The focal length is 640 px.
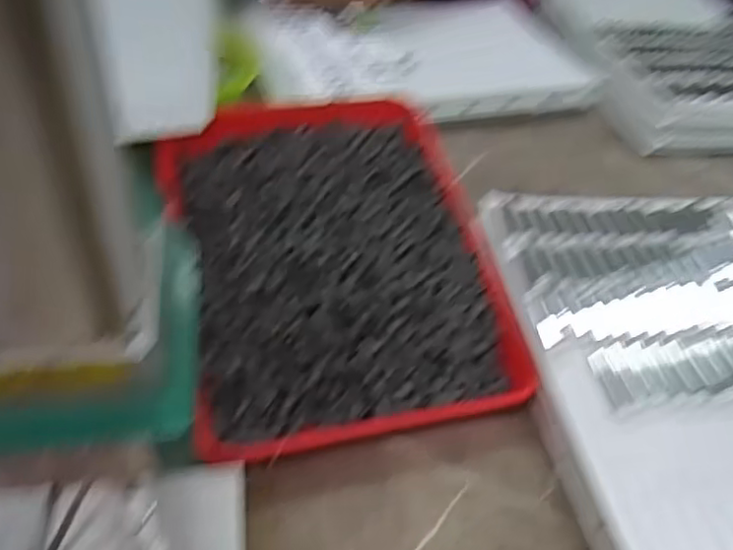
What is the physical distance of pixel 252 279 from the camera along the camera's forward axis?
568 mm

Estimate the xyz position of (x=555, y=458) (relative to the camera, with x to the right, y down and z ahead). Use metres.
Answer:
(0.159, 0.154, 0.534)

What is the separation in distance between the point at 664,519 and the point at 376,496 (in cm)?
20.9

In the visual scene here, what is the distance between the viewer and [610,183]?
903mm

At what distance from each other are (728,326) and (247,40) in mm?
726

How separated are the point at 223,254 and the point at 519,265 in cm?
28.3

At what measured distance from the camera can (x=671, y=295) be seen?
596mm

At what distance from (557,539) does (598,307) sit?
210 millimetres

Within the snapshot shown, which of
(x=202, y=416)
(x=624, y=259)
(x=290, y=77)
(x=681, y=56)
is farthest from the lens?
(x=681, y=56)

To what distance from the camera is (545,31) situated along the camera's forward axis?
1129 mm

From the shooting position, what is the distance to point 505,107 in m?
0.956

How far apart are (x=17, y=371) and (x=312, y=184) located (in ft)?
1.451

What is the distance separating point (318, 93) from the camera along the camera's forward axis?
89.1 cm

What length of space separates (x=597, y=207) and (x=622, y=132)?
308 mm

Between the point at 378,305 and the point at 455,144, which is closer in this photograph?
the point at 378,305

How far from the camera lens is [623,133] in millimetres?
950

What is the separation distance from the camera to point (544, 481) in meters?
0.519

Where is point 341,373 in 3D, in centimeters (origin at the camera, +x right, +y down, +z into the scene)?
(-2.2, 8.5, 54.9)

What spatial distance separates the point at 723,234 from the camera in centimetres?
66.4

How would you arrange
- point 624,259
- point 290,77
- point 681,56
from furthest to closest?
point 681,56
point 290,77
point 624,259

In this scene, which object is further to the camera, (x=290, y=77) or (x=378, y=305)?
(x=290, y=77)

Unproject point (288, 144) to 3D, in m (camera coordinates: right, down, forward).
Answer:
(-0.083, -0.139, 0.676)

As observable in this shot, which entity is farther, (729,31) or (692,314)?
(729,31)
